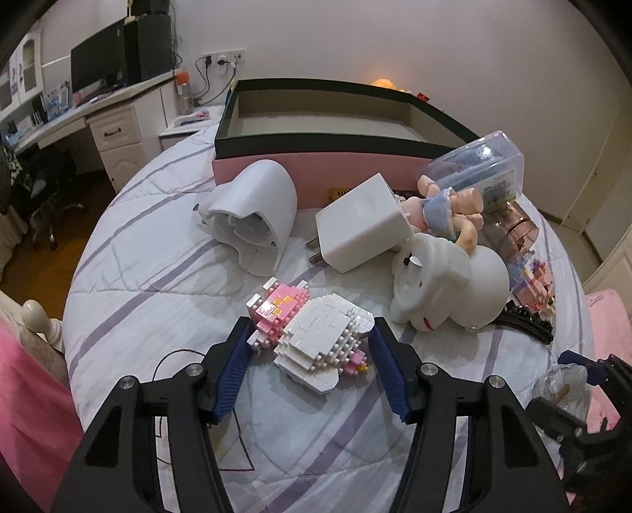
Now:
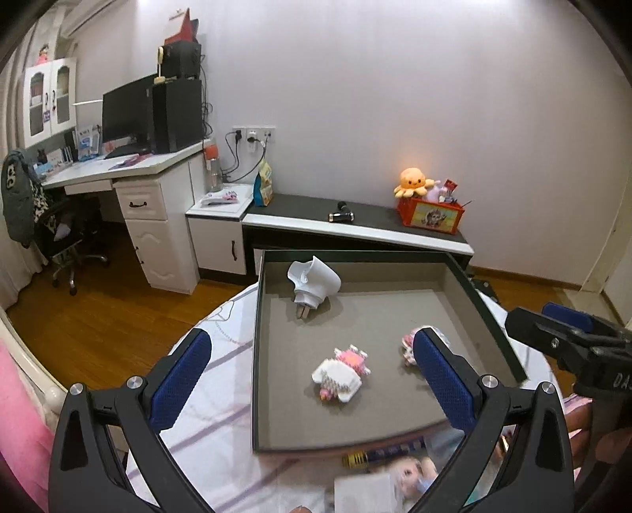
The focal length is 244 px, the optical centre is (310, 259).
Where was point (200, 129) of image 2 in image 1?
[170, 60]
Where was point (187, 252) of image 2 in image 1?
hidden
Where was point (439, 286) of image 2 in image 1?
[405, 123]
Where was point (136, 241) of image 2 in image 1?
[112, 172]
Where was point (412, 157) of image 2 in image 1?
[383, 71]
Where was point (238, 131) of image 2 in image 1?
[208, 57]
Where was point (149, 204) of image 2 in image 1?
[123, 129]
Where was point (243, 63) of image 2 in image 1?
out of view
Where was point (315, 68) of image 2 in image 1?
out of view
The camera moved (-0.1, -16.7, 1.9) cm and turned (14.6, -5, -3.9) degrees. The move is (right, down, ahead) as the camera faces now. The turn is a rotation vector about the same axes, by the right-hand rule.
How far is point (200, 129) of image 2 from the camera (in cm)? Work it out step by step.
In image 1: (170, 60)
Lens distortion: too large to triangulate
Estimated depth ≈ 108.7 cm
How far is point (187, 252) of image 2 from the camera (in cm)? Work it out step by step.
In image 1: hidden, so can't triangulate
Estimated depth ≈ 115.5 cm
